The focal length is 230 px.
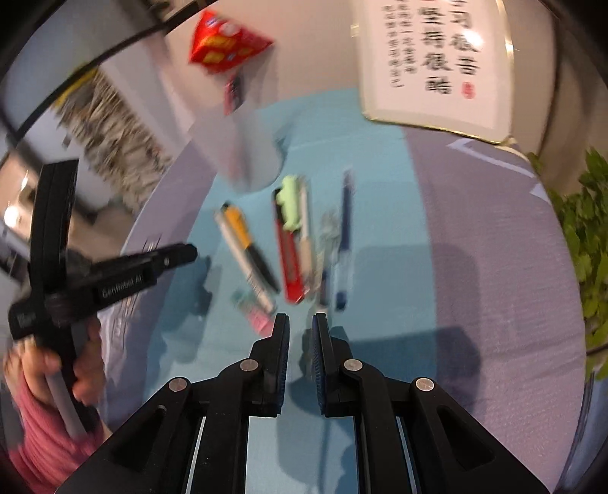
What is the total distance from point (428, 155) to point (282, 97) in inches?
21.00

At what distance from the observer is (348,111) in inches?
11.23

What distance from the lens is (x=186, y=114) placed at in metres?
0.569

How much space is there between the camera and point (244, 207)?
246 mm

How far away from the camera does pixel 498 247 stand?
0.135 metres

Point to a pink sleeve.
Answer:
(47, 437)

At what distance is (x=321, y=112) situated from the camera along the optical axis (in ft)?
1.006

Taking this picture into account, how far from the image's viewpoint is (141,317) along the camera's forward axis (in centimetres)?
21.9

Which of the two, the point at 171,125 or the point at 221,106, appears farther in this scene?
the point at 171,125

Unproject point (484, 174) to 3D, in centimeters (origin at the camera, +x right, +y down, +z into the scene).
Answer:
(17.8, -8.3, 16.7)

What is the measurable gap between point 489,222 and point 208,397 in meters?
0.217

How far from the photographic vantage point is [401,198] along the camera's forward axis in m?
0.186

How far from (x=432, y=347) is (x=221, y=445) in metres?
0.131

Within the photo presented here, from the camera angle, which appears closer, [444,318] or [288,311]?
[444,318]

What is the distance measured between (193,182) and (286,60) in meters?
0.431

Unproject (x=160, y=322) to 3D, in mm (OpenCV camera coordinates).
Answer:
(-148, 66, 206)

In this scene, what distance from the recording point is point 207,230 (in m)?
0.249

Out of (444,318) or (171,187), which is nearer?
(444,318)
